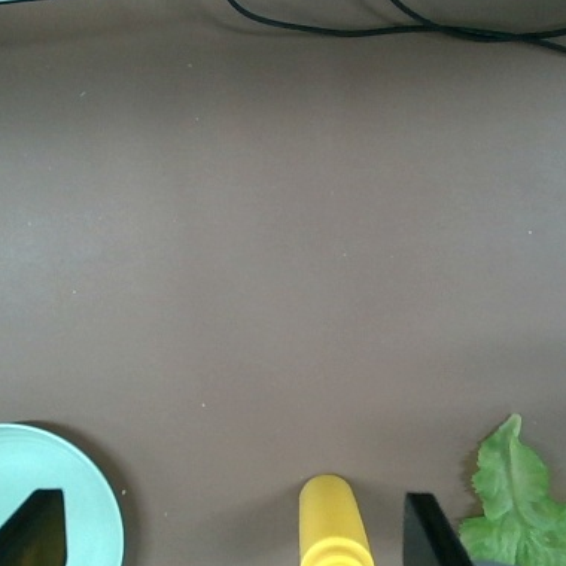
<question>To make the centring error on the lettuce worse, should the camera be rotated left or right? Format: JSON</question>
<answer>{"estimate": "left"}</answer>
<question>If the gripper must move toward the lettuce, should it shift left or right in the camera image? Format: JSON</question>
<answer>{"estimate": "right"}</answer>
